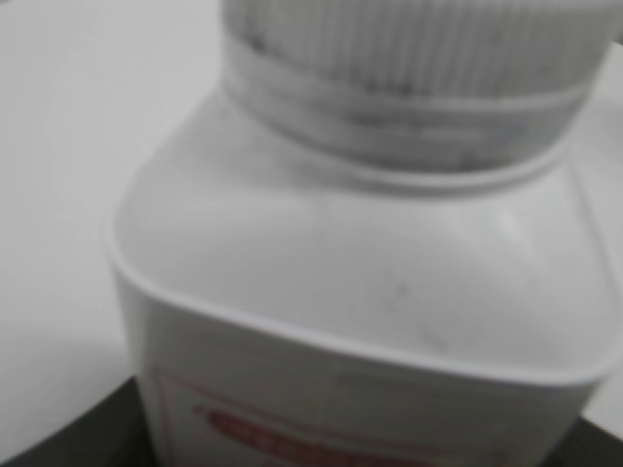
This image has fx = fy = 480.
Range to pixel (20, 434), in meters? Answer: About 0.113 m
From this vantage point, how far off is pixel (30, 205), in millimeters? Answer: About 175 mm
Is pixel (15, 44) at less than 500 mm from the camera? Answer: Yes
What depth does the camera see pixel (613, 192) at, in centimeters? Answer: About 22.6 cm
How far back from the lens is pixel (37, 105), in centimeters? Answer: About 22.5 cm
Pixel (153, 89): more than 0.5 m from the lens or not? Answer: No
